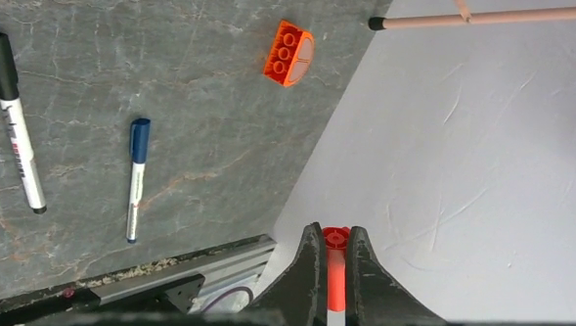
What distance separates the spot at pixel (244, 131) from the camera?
53 centimeters

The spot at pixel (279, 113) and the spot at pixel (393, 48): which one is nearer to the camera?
The spot at pixel (279, 113)

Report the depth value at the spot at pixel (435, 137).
66 centimeters

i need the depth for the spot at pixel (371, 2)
61 centimeters

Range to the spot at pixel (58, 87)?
31 centimeters

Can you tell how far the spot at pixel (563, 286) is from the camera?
57 centimeters

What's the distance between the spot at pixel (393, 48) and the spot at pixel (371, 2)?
11 centimeters

